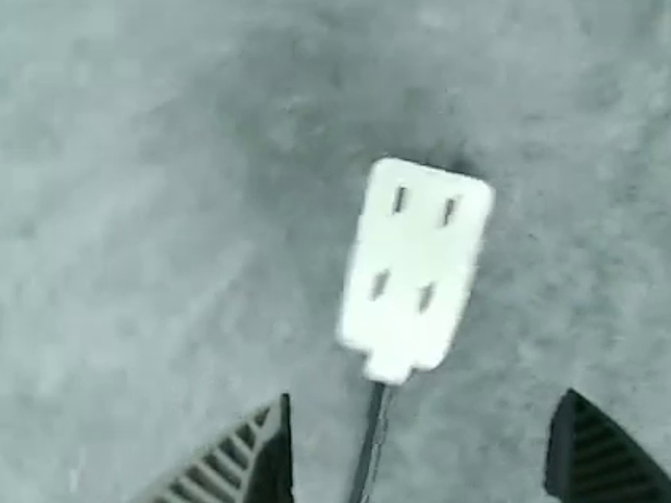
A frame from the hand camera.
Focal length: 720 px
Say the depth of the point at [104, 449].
22.8 centimetres
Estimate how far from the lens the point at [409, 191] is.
18.2 centimetres
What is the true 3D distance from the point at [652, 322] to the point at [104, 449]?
16.9 centimetres
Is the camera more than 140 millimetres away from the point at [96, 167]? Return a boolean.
True
